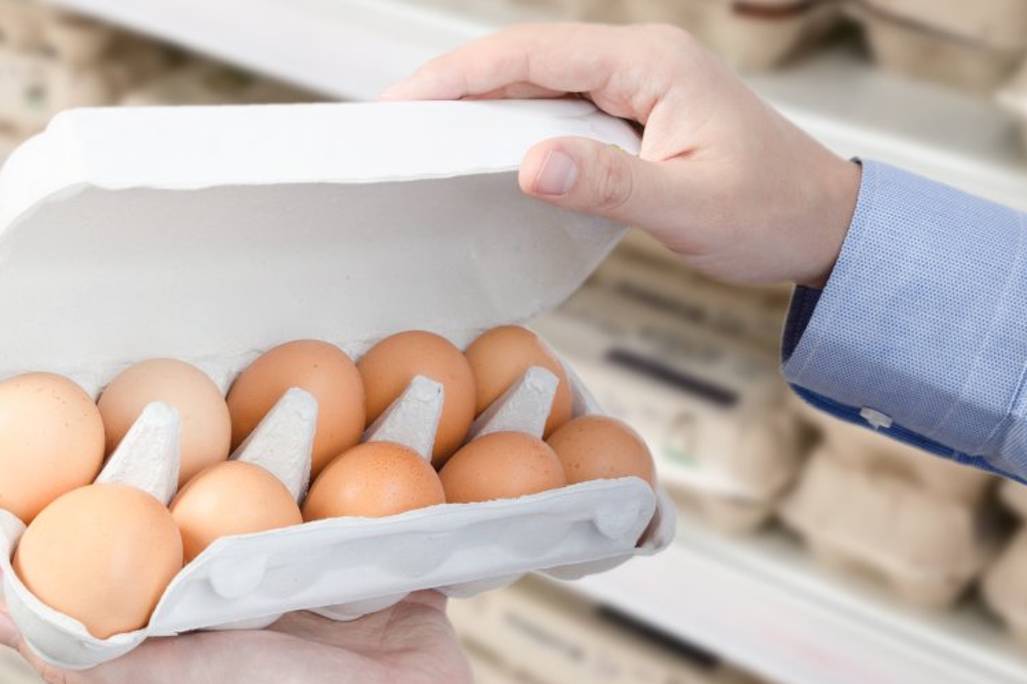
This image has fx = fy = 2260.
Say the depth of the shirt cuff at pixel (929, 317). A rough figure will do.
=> 0.83 metres
